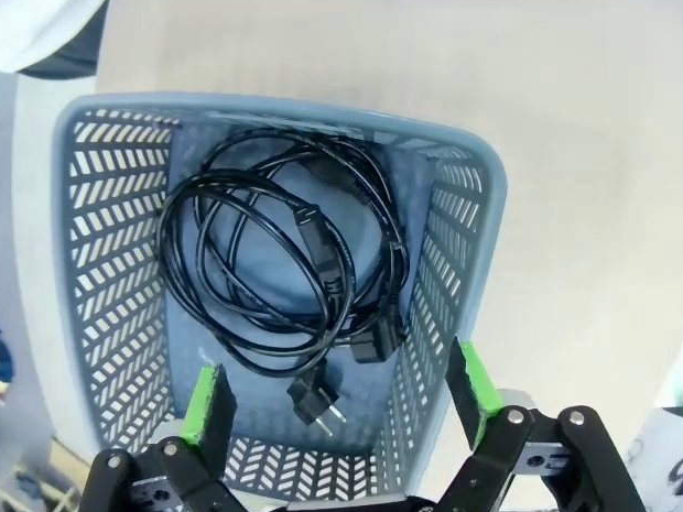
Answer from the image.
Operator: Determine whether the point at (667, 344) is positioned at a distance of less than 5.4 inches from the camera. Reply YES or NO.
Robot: NO
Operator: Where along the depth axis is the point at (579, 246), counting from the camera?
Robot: 11.2 inches
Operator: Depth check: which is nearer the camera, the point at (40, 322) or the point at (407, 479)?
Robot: The point at (407, 479)
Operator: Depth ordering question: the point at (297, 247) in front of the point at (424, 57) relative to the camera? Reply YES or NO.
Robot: NO
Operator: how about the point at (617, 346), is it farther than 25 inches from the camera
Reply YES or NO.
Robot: NO
